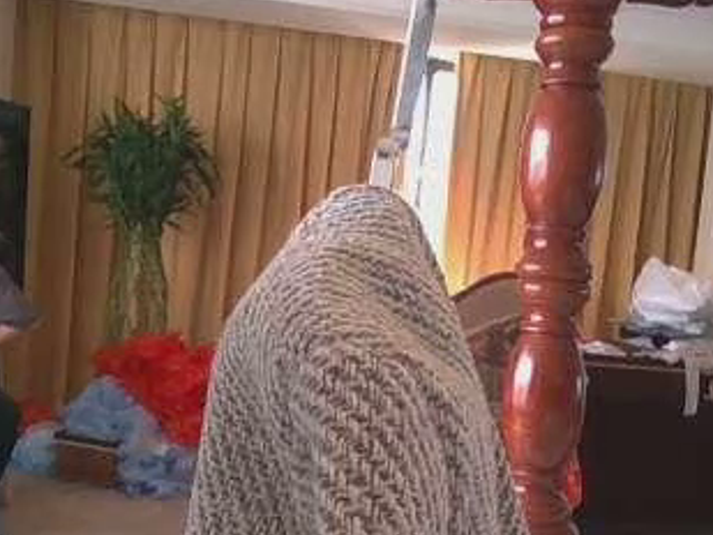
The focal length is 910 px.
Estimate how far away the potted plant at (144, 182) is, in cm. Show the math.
True size ≈ 98.7 cm
Opposite edges: (129, 109), (168, 297)
Size in the image = sqrt((168 - 129)^2 + (297 - 109)^2) = 192 px
Distance = focal length * true size / size in the image = 910 * 98.7 / 192 = 467.8 cm
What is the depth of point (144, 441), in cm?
397.8
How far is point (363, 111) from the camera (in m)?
5.15
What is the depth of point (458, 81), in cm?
522.7
